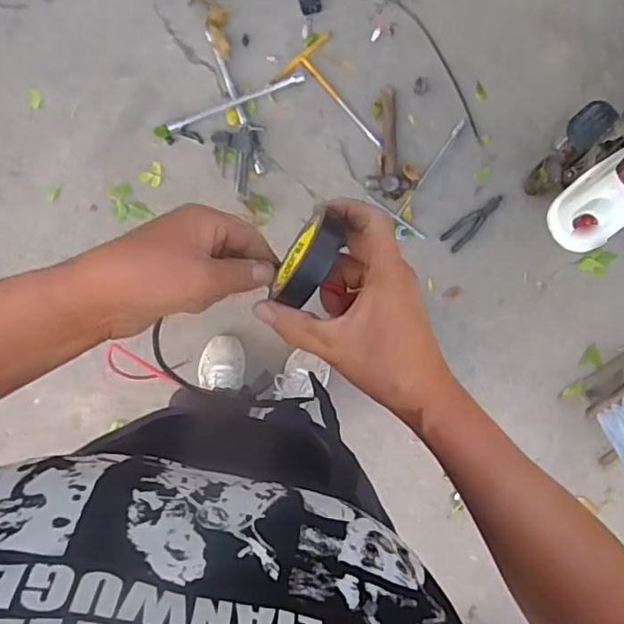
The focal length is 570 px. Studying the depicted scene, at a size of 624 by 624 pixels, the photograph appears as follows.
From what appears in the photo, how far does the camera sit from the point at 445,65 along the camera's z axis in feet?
4.471

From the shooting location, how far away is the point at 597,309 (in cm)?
139.9

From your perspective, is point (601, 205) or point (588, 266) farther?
point (588, 266)

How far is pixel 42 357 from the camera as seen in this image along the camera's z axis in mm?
330

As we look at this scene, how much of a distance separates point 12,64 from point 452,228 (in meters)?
1.080

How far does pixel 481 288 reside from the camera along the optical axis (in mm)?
1387

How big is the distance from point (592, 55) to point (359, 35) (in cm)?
55.6

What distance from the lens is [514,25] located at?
4.449 ft

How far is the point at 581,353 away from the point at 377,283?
1255 millimetres

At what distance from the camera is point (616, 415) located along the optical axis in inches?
49.89

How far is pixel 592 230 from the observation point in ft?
3.444

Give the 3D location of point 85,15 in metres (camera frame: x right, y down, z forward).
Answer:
(-0.506, -0.667, 1.337)

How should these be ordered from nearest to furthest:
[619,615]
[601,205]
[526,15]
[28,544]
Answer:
[28,544]
[619,615]
[601,205]
[526,15]

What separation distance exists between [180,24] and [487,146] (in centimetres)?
78.5

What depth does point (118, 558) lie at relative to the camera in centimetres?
20.6

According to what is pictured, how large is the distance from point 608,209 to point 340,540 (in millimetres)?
982

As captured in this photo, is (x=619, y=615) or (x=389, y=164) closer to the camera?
(x=619, y=615)

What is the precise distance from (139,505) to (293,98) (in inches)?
50.49

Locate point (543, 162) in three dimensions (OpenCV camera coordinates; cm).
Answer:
(56.6, -36.3, 137.1)

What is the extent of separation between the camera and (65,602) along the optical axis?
18.8 cm

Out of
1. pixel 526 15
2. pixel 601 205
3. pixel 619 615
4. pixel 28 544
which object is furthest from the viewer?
pixel 526 15

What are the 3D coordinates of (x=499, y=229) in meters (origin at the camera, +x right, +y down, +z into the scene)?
(0.461, -0.202, 1.381)
